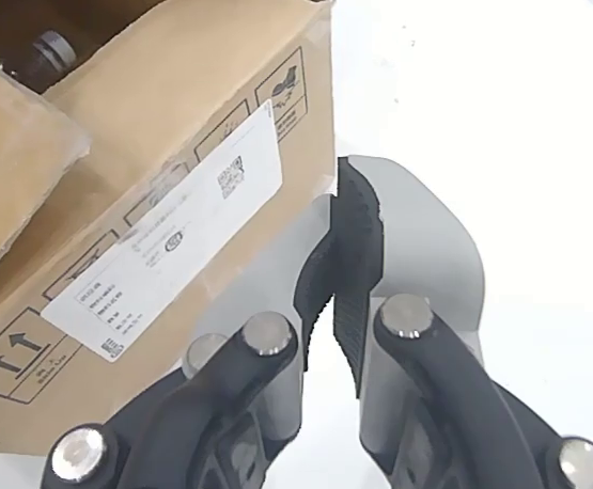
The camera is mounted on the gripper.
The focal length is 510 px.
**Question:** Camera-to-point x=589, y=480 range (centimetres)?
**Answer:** 6.6cm

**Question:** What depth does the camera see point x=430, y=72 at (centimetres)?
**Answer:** 41.3cm

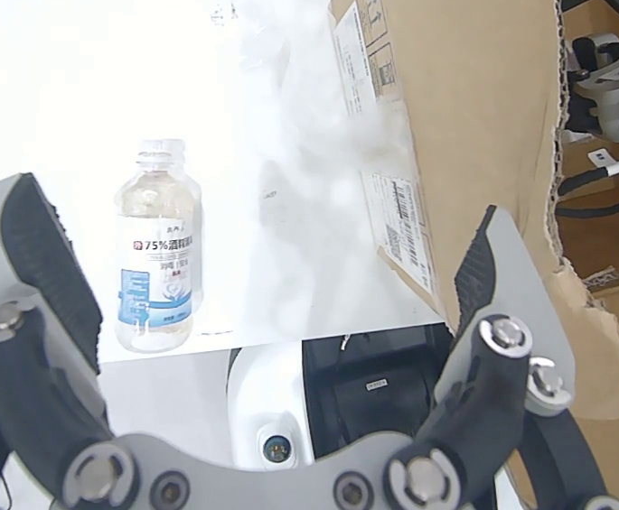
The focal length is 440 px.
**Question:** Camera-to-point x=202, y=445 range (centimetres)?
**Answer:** 115.1cm

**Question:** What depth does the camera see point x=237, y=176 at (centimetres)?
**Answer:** 39.3cm

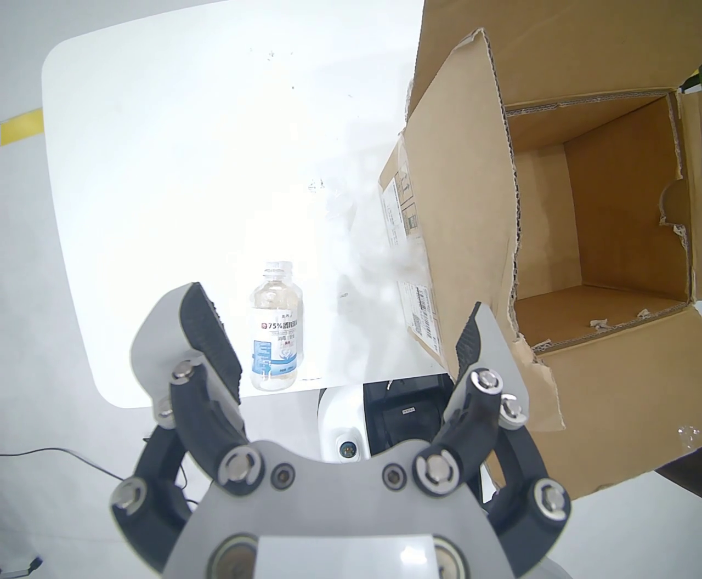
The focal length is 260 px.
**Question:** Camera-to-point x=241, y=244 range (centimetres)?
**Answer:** 38.9cm

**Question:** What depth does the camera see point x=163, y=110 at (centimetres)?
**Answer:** 35.7cm

